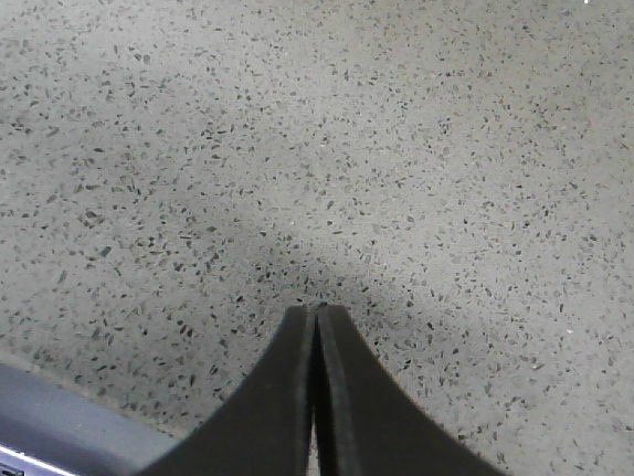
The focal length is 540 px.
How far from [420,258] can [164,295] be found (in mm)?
95

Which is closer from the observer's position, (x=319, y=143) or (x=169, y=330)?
(x=169, y=330)

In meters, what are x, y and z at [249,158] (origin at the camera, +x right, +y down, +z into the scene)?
(-0.026, -0.031, 0.210)

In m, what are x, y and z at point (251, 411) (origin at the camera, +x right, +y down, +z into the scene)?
(-0.009, 0.023, 0.075)

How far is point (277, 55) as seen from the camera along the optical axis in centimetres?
23.0

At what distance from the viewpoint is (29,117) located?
0.20 m

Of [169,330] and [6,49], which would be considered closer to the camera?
[169,330]

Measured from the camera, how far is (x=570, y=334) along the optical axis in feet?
0.70

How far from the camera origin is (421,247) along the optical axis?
21.2 cm

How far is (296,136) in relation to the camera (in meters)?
0.22

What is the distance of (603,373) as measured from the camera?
0.689 feet

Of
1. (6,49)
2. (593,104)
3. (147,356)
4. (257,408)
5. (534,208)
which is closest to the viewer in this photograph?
(257,408)

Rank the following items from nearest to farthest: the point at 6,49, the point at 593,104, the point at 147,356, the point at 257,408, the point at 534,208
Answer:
the point at 257,408
the point at 147,356
the point at 6,49
the point at 534,208
the point at 593,104

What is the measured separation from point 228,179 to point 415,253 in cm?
7.7

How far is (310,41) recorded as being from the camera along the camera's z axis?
237 mm

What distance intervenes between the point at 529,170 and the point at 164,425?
6.99 inches

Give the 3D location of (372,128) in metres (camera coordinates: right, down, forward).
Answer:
(0.024, -0.046, 0.228)

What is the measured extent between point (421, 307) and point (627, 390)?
85mm

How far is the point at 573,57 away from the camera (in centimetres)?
26.8

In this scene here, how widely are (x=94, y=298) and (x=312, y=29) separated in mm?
146

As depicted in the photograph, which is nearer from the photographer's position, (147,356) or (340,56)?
(147,356)

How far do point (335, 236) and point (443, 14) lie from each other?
131mm

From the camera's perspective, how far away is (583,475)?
0.20m
